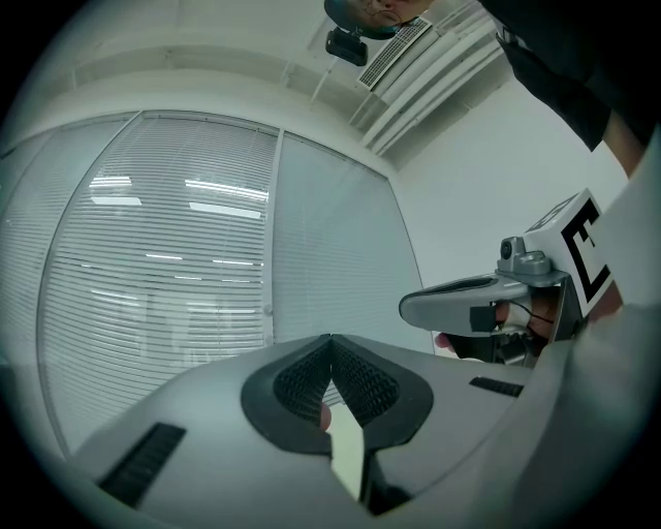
| camera depth of the spot at pixel 427,211 (millimeters) | 1215 |
| camera depth of the spot at pixel 394,222 (millimeters) | 1175 |
| nearer the camera, the spot at pixel 268,187 or the spot at pixel 331,168 | spot at pixel 268,187 |
| the spot at pixel 218,196 distance from lens (millimeters) | 563 |
| camera range to the spot at pixel 410,184 (millimeters) | 1410 |
| measured depth of the spot at pixel 370,220 (millimeters) | 1018 |
